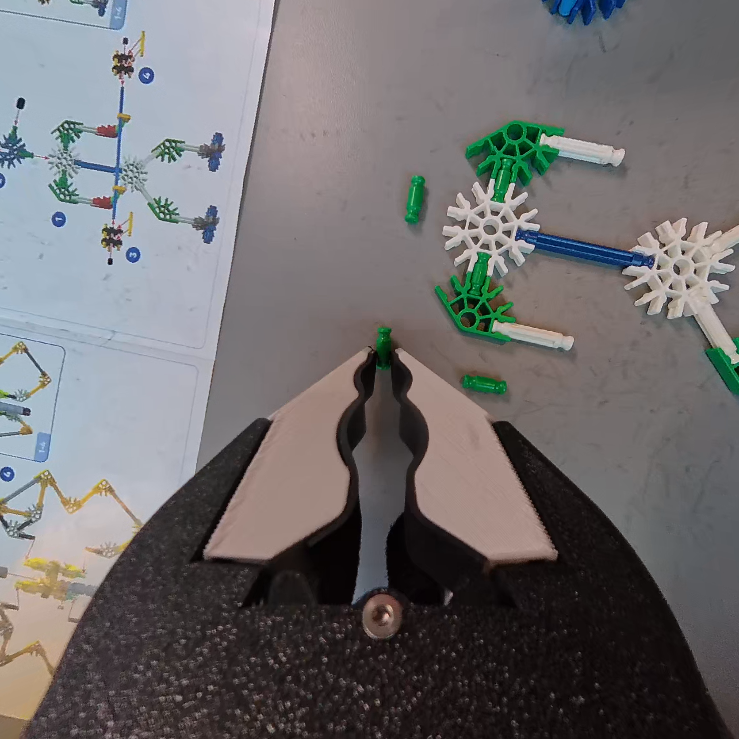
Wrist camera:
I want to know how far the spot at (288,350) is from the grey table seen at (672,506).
178 mm
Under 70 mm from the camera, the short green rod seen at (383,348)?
No
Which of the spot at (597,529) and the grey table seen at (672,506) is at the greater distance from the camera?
The grey table seen at (672,506)
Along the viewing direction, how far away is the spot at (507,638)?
46 mm
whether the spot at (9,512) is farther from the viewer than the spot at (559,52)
Yes
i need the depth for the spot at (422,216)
155 mm
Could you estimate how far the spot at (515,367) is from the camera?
150 mm
